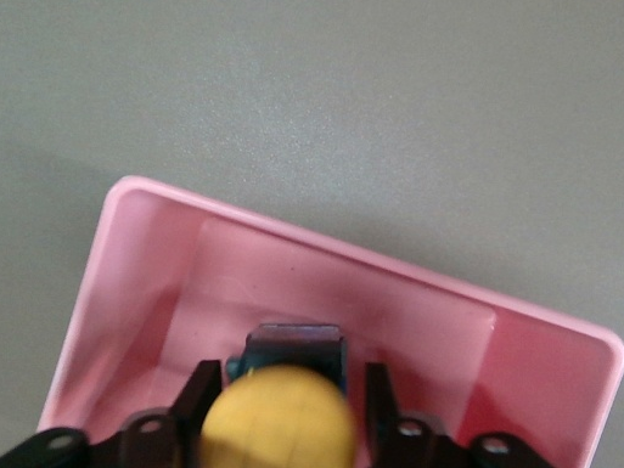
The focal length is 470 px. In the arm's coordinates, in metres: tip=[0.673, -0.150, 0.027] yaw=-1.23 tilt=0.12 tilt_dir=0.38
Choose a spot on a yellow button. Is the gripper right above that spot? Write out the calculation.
Yellow button: pixel (280, 435)
Going straight down, the gripper lands at: (295, 389)
Offset right in the picture ≈ -0.001 m
Offset up in the picture ≈ 0.006 m (measured parallel to the ground, though from here the point appears below the landing spot)
Picture right, in the arm's axes = (cos(yaw), sin(yaw)) = (cos(-1.23), sin(-1.23)) = (0.334, -0.942)
Picture up, in the arm's axes = (-sin(yaw), cos(yaw)) = (0.942, 0.334)
Move = offset right × picture right + offset up × picture up = -0.001 × (0.334, -0.942) + 0.006 × (0.942, 0.334) = (0.005, 0.003) m
Target = tip + move = (0.673, -0.150) + (0.005, 0.003) = (0.678, -0.147) m
Distance to move = √(0.005² + 0.003²) = 0.006 m
Lined up (within 0.02 m)? 0.006 < 0.02, so yes
